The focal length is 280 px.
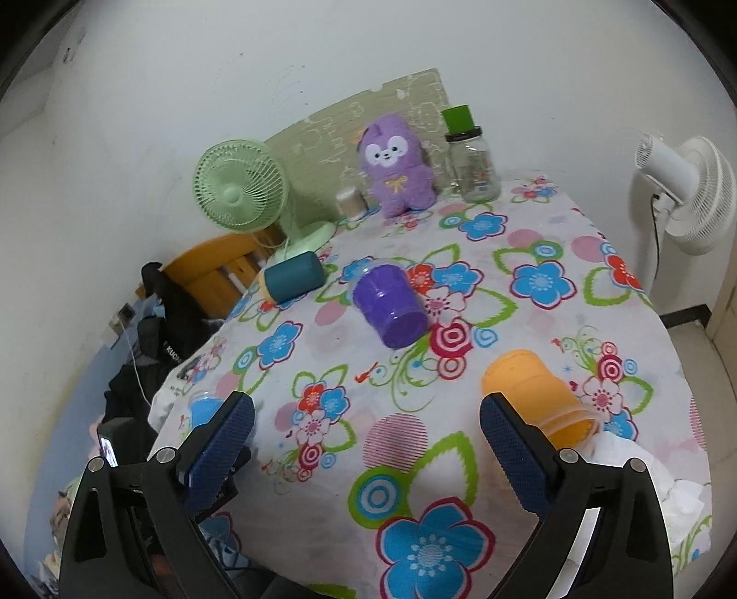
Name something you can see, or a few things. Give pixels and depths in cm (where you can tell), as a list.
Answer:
- orange cup [540,397]: 13.6 cm
- purple cup [392,303]: 28.2 cm
- white fan [682,194]

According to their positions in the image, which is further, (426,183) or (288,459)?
(426,183)

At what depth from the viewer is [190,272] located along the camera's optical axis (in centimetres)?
92.7

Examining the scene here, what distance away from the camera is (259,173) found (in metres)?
0.47

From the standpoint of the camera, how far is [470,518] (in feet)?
0.50

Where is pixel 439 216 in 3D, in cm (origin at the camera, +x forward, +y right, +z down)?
(49.9, 13.7, -18.6)

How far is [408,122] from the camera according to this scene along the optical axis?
515mm

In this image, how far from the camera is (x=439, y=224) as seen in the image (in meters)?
0.48

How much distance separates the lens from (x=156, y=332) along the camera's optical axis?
33.45 inches

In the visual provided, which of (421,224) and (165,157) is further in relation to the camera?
(165,157)

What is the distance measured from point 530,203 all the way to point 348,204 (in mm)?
412

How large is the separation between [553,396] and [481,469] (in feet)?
0.28

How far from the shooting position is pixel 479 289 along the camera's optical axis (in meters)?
0.32

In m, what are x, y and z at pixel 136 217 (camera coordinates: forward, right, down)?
(0.812, -0.928, -0.396)

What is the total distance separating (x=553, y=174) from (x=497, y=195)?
22.1 centimetres

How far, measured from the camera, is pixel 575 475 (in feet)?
0.18

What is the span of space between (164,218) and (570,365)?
46.13 inches

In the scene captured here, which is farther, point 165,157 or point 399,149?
point 165,157
